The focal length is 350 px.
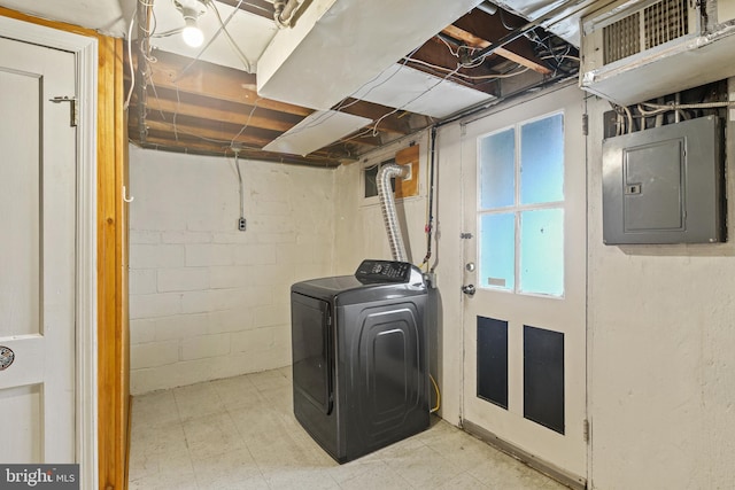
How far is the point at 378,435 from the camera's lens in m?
2.33

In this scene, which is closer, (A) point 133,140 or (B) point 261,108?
(B) point 261,108

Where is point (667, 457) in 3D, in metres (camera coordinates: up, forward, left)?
(-0.96, 1.59, -1.36)

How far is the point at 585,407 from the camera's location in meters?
1.89

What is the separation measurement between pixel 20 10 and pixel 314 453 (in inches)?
103

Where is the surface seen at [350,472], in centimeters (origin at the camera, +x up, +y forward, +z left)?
(-137, 212, 10)

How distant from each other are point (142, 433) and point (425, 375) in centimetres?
208

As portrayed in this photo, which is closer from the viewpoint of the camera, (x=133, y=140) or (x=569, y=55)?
(x=569, y=55)

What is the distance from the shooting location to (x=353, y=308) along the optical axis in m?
2.21

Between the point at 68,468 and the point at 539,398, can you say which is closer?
the point at 68,468

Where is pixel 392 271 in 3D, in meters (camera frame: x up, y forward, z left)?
(-0.20, 2.66, -0.19)

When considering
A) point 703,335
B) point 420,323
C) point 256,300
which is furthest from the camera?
point 256,300

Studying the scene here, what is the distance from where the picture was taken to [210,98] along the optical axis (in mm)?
2377

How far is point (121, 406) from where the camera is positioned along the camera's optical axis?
1484 millimetres

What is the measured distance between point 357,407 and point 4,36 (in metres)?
2.39

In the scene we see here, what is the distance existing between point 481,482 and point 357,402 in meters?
0.83

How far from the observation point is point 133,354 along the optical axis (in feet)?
10.6

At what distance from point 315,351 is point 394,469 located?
86 cm

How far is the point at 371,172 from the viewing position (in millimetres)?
3639

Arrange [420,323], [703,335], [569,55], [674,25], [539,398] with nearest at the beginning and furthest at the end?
1. [674,25]
2. [703,335]
3. [569,55]
4. [539,398]
5. [420,323]

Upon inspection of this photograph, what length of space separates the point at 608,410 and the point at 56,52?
2.93 m

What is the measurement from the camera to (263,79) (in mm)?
1848

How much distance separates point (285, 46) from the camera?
1.58 m
